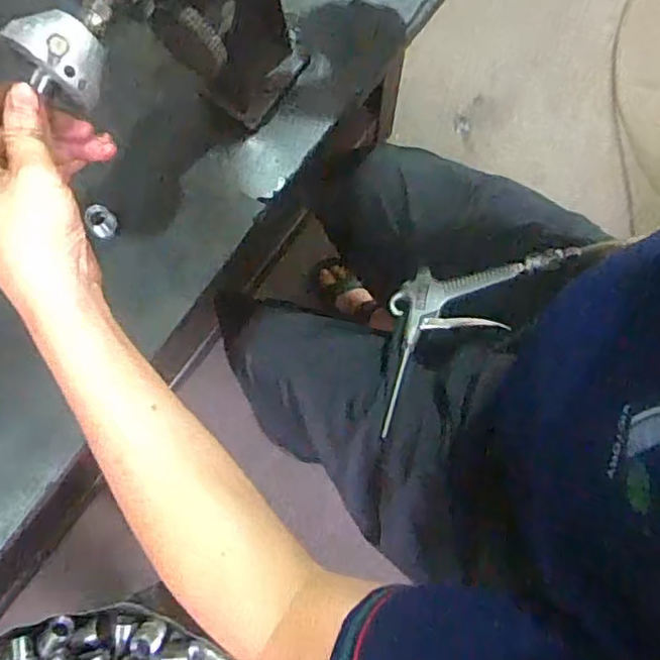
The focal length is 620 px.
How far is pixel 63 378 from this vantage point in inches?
12.28

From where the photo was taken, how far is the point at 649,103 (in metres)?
1.164

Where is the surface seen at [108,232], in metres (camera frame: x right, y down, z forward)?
(-0.169, -0.074, 0.469)

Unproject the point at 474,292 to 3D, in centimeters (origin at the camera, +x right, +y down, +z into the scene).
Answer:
(13.7, -3.6, 58.5)

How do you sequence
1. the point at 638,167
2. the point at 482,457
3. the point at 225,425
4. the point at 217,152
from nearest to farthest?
the point at 217,152, the point at 482,457, the point at 225,425, the point at 638,167

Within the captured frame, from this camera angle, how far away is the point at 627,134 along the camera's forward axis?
1.180 m

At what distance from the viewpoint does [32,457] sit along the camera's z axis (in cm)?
45.0

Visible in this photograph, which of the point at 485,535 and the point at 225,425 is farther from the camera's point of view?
the point at 225,425

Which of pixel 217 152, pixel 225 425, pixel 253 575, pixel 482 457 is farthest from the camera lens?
pixel 225 425

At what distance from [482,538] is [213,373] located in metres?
0.606

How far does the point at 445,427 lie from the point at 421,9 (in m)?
0.371

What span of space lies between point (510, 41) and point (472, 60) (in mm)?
75

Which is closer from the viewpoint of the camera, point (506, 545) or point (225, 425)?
point (506, 545)

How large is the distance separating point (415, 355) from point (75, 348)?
354 mm

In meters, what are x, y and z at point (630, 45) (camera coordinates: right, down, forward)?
(0.553, -0.524, 1.137)

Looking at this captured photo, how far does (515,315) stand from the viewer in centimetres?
57.8

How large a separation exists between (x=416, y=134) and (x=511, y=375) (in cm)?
72.9

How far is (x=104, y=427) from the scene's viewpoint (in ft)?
1.013

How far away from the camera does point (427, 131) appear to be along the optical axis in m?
1.175

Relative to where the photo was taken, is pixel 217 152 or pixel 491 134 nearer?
pixel 217 152

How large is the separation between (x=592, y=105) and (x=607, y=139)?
7.0 centimetres

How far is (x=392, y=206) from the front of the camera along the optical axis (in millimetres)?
615

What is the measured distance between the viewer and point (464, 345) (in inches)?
23.04
